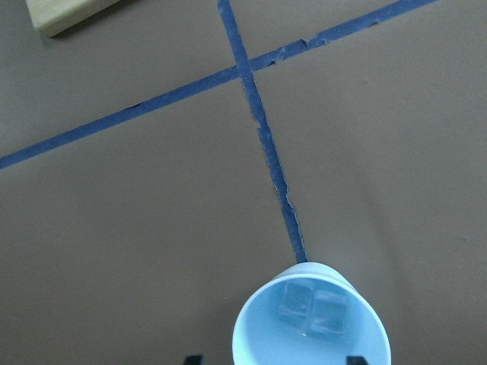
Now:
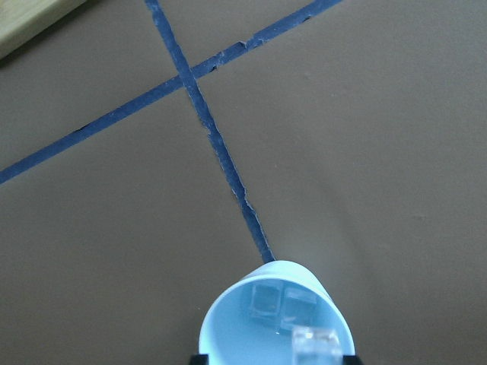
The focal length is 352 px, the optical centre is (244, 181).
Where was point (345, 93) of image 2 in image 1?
[403, 104]
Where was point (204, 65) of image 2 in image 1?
[263, 58]
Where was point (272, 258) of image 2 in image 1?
[306, 258]
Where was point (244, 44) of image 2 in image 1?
[306, 42]
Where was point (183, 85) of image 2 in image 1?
[239, 76]
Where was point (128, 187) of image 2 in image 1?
[172, 169]
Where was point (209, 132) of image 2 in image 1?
[259, 126]
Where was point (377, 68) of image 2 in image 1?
[440, 82]
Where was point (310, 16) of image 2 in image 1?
[377, 21]
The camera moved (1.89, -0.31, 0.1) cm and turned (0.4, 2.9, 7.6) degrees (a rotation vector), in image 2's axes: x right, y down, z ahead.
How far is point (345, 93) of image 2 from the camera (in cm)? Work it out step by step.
Match in image 1: (403, 104)
Lens distortion: small
Without the rotation = (403, 104) rotated by (-0.4, -2.9, -7.6) degrees = (371, 89)
Disparity in x = 371 − 345 = 26 px
Pixels from centre = 371 − 244 = 127 px
Depth = (focal length × move right − pixels from centre × move ahead) / disparity = (352 × 1.89 − 127 × 0.1) / 26 = (665.28 − 12.7) / 26 = 652.58 / 26 = 25.1 cm
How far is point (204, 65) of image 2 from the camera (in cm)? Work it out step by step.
Match in image 1: (263, 58)
Lens distortion: small
Without the rotation = (263, 58) rotated by (-0.4, -2.9, -7.6) degrees = (229, 61)
Disparity in x = 229 − 204 = 25 px
Pixels from centre = 229 − 244 = -15 px
Depth = (focal length × move right − pixels from centre × move ahead) / disparity = (352 × 1.89 − (-15) × 0.1) / 25 = (665.28 − (-1.5)) / 25 = 666.78 / 25 = 26.7 cm
